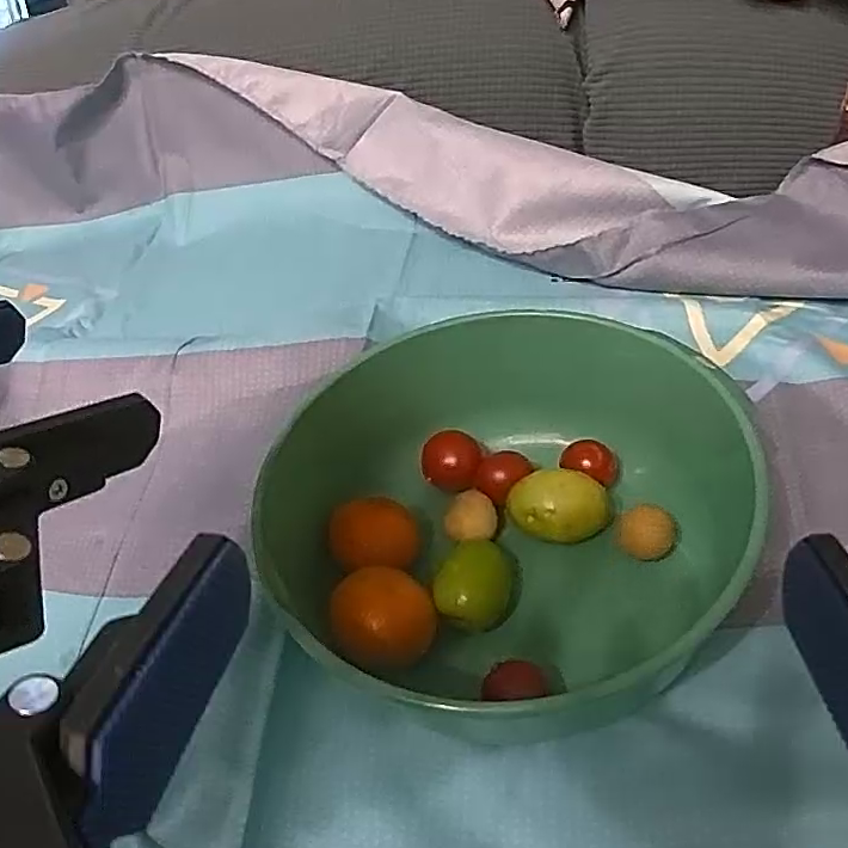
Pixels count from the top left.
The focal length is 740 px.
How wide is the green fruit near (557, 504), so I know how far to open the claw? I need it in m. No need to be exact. 0.05 m
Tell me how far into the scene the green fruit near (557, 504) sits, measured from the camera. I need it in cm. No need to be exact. 33 cm
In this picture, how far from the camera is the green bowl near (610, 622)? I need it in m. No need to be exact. 0.31 m
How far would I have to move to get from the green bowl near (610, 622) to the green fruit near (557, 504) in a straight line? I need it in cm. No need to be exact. 6 cm
